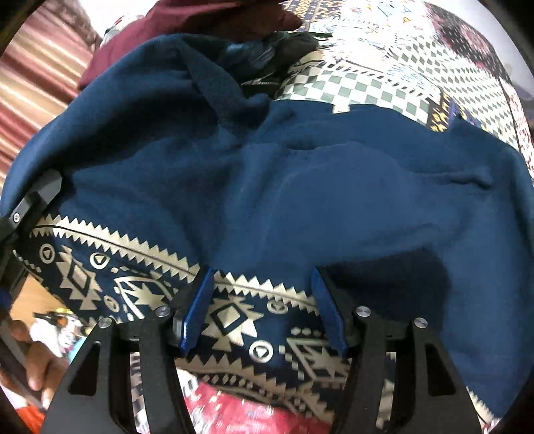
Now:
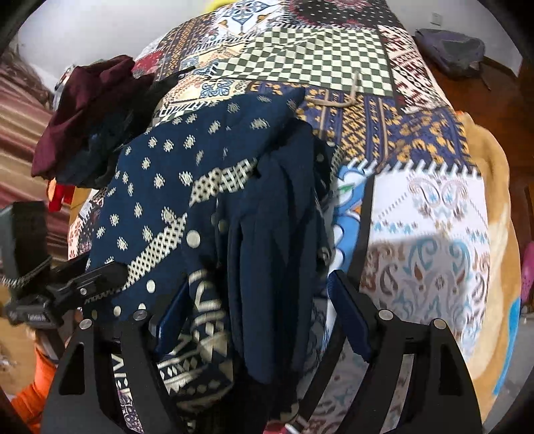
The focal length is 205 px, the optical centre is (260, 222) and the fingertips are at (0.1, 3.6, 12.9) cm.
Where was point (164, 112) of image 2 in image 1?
[332, 66]
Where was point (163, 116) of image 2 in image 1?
[331, 71]
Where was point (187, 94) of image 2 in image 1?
[367, 61]
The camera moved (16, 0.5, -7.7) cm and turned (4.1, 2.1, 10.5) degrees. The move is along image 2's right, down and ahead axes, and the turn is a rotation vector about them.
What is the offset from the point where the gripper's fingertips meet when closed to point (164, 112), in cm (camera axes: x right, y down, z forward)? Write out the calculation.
Same point in image 1: (332, 66)
Lens distortion: too large to triangulate
Estimated depth: about 24.6 cm
Right of the camera: about -14.0 cm
Down from the camera: about -16.1 cm
Offset = (right, down, depth) - fingertips = (-14.0, -16.1, 24.6) - (0.1, 3.6, 12.9) = (-14.1, -19.7, 11.7) cm
Between the fingers? no
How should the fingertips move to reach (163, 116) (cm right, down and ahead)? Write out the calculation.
Same point in image 1: (331, 71)
Lens distortion: too large to triangulate
Estimated depth: about 24.2 cm
Right of the camera: about -13.8 cm
Down from the camera: about -15.1 cm
Offset = (right, down, depth) - fingertips = (-13.8, -15.1, 24.2) - (0.1, 3.6, 12.9) = (-13.9, -18.7, 11.3) cm
Between the fingers? no
